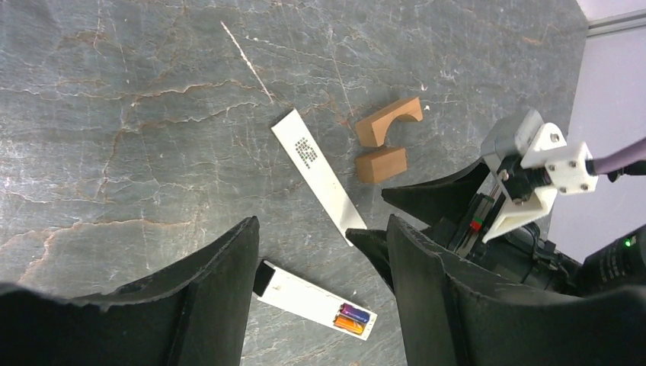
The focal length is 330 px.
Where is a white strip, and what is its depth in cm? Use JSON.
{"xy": [290, 130], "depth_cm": 28.4}
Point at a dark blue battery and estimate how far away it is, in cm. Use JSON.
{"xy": [348, 310], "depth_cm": 32.5}
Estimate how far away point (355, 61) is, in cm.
32.2
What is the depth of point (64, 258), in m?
0.199
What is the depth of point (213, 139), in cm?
24.7
